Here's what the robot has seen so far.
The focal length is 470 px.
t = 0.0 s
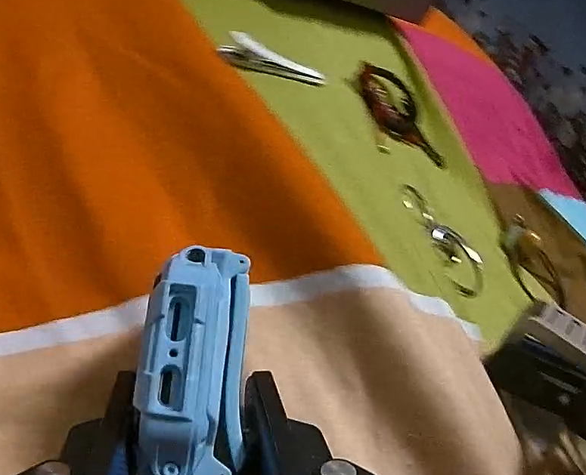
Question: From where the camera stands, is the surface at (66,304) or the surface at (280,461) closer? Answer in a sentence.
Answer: Depth-wise, of the surface at (66,304) and the surface at (280,461), the nearer is the surface at (280,461).

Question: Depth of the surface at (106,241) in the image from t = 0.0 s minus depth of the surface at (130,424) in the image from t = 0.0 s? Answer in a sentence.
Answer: The surface at (106,241) in the image from t = 0.0 s is more remote from the camera than the surface at (130,424) in the image from t = 0.0 s by 4.9 centimetres.

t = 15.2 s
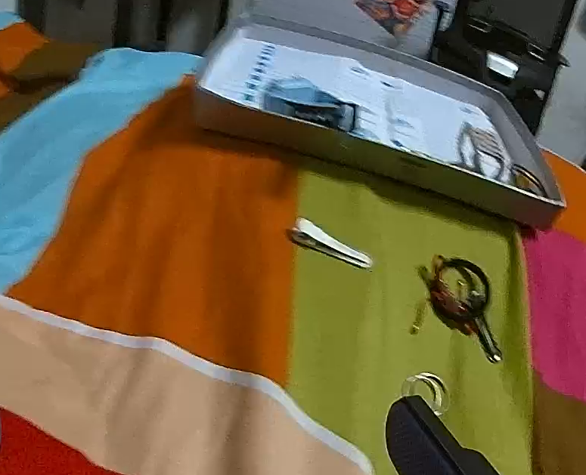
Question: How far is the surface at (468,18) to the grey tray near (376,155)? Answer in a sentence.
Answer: The Euclidean distance from the surface at (468,18) to the grey tray near (376,155) measures 152.2 centimetres.

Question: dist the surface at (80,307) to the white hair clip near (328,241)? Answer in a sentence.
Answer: The white hair clip near (328,241) lies at a distance from the surface at (80,307) of about 17.0 centimetres.

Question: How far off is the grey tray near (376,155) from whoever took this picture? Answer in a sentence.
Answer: Relative to the camera, the grey tray near (376,155) sits at a depth of 36.1 centimetres.

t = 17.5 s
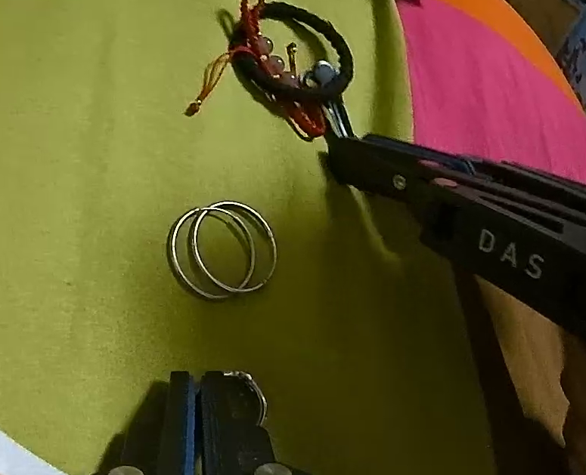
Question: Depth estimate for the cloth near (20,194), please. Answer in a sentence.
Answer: The camera sees the cloth near (20,194) at a depth of 9.5 centimetres.

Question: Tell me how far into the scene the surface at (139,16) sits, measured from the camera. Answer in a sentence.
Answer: In camera coordinates, the surface at (139,16) has a depth of 14.6 centimetres.

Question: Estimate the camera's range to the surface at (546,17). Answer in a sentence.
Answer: Measured from the camera, the surface at (546,17) is 124.1 centimetres away.

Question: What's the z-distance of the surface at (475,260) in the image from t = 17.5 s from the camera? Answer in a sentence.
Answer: In camera coordinates, the surface at (475,260) in the image from t = 17.5 s has a depth of 11.5 centimetres.

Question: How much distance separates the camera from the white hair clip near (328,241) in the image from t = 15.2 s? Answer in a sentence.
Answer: From the lens, the white hair clip near (328,241) in the image from t = 15.2 s is about 31.8 centimetres away.

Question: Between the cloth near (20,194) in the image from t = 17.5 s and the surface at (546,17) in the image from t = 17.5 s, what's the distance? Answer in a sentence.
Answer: From the cloth near (20,194) in the image from t = 17.5 s to the surface at (546,17) in the image from t = 17.5 s it is 163.3 centimetres.

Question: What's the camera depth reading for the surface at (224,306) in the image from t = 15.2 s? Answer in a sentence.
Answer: Along the camera's viewing axis, the surface at (224,306) in the image from t = 15.2 s is 27.9 centimetres out.

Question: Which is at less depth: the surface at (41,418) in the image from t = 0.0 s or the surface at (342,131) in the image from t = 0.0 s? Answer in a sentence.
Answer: Between the surface at (41,418) in the image from t = 0.0 s and the surface at (342,131) in the image from t = 0.0 s, the lens is nearest to the surface at (41,418) in the image from t = 0.0 s.

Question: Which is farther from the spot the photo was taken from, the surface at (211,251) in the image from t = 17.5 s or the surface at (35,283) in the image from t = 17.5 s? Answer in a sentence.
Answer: Of the surface at (211,251) in the image from t = 17.5 s and the surface at (35,283) in the image from t = 17.5 s, the more remote from the camera is the surface at (211,251) in the image from t = 17.5 s.

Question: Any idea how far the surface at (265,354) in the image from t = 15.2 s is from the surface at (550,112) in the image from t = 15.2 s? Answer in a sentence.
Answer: Taking depth into account, the surface at (265,354) in the image from t = 15.2 s and the surface at (550,112) in the image from t = 15.2 s are 243.1 centimetres apart.

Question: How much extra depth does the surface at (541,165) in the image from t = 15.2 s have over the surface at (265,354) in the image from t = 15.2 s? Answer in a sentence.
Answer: The surface at (541,165) in the image from t = 15.2 s is more remote from the camera than the surface at (265,354) in the image from t = 15.2 s by 18.1 centimetres.

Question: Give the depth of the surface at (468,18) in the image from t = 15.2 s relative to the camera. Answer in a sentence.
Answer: From the lens, the surface at (468,18) in the image from t = 15.2 s is about 152.9 centimetres away.

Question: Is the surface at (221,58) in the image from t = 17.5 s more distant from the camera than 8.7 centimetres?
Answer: Yes

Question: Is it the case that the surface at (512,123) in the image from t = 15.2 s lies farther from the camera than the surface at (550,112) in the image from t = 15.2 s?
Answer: No

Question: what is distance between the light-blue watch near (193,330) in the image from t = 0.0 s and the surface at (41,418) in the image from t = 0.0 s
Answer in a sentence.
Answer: The vector from the light-blue watch near (193,330) in the image from t = 0.0 s to the surface at (41,418) in the image from t = 0.0 s has a length of 5.0 centimetres.

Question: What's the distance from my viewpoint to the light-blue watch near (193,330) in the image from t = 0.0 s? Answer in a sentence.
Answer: Measured from the camera, the light-blue watch near (193,330) in the image from t = 0.0 s is 9.2 centimetres away.

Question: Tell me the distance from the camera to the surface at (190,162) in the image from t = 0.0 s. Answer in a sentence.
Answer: The surface at (190,162) in the image from t = 0.0 s appears at a camera distance of 16.3 centimetres.

